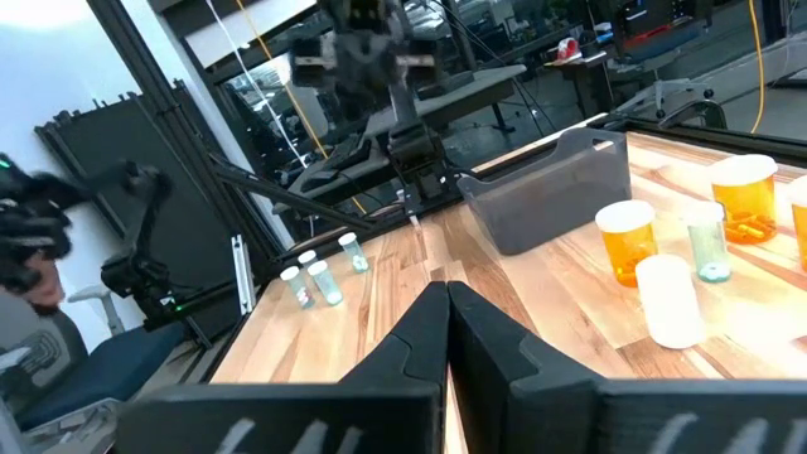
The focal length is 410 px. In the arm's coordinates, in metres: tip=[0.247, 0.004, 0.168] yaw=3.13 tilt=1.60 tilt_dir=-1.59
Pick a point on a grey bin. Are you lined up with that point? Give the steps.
Grey bin: pixel (531, 206)
Where the gripper would land if it went straight down: below the picture
Gap right in the picture ~ 0.085 m
Gap up in the picture ~ 0.354 m
Picture right, in the arm's axes = (cos(yaw), sin(yaw)) = (cos(3.13), sin(3.13)) = (-1.000, 0.012)
Picture up, in the arm's axes = (-sin(yaw), cos(yaw)) = (-0.012, -1.000)
Move = gap right * picture right + gap up * picture up = 0.085 * (-1.000, 0.012) + 0.354 * (-0.012, -1.000) = (-0.089, -0.353) m
New position = tip + move = (0.247, 0.004) + (-0.089, -0.353) = (0.158, -0.349) m
Length of the move = sqrt((-0.089)**2 + (-0.353)**2) = 0.364 m
Lined up (within 0.02 m)? 0.364 >= 0.02, so no
